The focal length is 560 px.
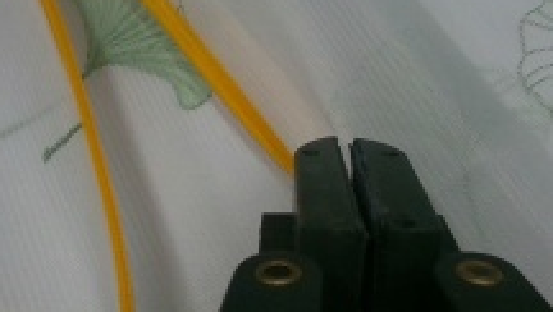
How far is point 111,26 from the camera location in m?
0.138

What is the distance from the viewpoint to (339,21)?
0.424ft

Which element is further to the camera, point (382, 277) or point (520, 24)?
point (520, 24)

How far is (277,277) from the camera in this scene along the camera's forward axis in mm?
73

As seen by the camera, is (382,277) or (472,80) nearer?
(382,277)

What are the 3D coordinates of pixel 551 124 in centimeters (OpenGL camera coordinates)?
(6.0, 0.7, -11.9)

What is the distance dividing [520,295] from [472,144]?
0.055 meters

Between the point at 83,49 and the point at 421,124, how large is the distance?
3.24 inches

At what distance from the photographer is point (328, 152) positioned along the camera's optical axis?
0.098m

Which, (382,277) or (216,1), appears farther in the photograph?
(216,1)

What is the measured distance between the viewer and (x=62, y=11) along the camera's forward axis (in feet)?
0.466

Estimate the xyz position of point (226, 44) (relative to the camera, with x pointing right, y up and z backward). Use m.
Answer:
(-0.012, 0.027, -0.134)

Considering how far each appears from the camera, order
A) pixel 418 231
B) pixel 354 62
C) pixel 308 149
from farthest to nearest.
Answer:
pixel 354 62 > pixel 308 149 > pixel 418 231

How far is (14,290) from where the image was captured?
113 mm

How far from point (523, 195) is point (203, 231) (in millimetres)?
66

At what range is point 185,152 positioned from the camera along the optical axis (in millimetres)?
122

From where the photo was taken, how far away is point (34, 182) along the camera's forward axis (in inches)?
4.82

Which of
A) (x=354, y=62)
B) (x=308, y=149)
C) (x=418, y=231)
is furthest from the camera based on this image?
(x=354, y=62)

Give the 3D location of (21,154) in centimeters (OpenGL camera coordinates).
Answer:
(-5.7, 0.0, -12.5)

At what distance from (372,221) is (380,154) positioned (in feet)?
0.058

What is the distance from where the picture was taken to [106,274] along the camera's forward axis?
0.371 feet

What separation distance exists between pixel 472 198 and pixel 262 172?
4.4cm

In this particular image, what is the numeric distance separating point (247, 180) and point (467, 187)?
46 millimetres
